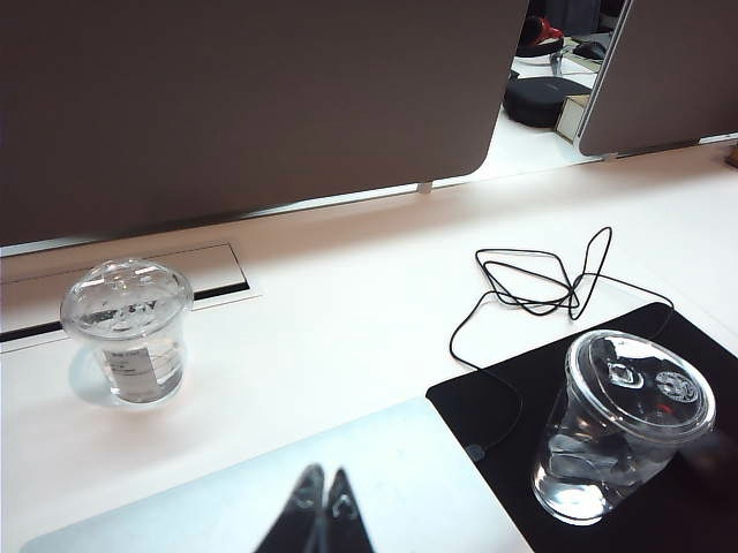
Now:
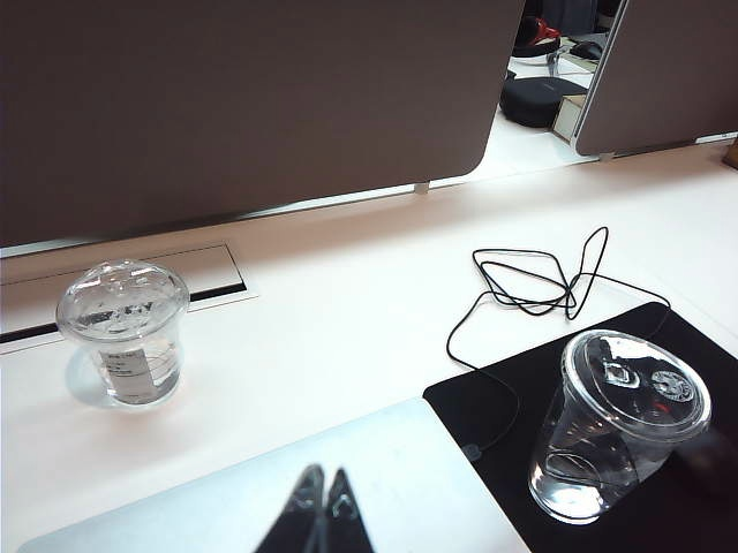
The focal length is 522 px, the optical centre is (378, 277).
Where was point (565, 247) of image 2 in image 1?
[568, 247]
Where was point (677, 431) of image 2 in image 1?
[681, 432]
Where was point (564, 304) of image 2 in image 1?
[567, 304]
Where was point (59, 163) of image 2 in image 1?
[63, 161]
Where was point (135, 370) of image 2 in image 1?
[139, 369]
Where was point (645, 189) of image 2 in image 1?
[648, 189]
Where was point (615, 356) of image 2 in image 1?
[619, 356]
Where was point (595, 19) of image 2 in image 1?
[598, 19]
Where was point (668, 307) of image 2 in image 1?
[671, 307]
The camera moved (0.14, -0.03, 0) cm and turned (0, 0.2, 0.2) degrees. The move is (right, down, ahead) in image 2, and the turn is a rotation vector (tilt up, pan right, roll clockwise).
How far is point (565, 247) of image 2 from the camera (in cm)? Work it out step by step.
Match in image 1: (568, 247)
Lens distortion: small
Corrected for the turn = (568, 247) rotated by (0, -0.2, -0.2) degrees = (566, 246)
Shift in x = 566 - 565 = 1 px, too small to triangulate
Estimated depth: about 74.6 cm
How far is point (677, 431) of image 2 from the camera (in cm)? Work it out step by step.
Match in image 1: (681, 432)
Lens distortion: small
Corrected for the turn = (681, 432) rotated by (0, -0.2, -0.2) degrees = (679, 431)
Shift in x = 679 - 677 = 2 px, too small to triangulate
Estimated depth: about 32.7 cm
